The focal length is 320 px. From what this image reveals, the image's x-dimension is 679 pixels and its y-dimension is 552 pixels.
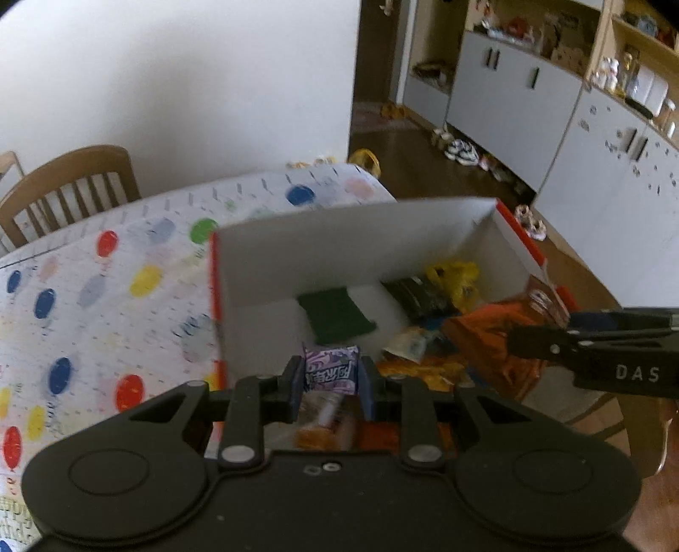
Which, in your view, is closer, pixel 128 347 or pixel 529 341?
pixel 529 341

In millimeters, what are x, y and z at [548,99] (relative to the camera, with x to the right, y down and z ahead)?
(1189, -1051, 1216)

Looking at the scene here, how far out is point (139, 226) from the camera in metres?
0.384

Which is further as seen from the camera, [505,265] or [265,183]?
[265,183]

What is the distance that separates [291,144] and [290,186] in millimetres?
780

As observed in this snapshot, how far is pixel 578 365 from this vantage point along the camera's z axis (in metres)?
0.104

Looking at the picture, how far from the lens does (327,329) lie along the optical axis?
0.266m

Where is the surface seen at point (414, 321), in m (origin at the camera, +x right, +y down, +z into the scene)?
(0.075, 0.030, 0.287)

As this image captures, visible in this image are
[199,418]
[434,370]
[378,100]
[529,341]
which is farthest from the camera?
[378,100]

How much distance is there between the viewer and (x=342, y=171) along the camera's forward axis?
48.2 cm

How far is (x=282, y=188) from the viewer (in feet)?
1.444

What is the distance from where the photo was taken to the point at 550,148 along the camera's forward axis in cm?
134.7

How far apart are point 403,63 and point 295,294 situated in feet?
9.150

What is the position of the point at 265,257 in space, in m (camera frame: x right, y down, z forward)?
(-0.060, -0.028, 0.271)

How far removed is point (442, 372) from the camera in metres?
0.211

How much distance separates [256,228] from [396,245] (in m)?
0.136

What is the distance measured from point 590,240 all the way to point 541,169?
504mm

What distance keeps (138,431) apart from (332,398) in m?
0.163

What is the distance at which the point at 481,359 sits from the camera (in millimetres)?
196

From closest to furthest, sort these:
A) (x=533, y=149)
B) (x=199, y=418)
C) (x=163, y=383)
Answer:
(x=199, y=418) < (x=163, y=383) < (x=533, y=149)

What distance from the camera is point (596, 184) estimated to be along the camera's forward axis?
114.7 cm

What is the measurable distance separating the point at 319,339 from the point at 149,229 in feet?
0.991

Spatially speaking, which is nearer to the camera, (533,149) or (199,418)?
(199,418)
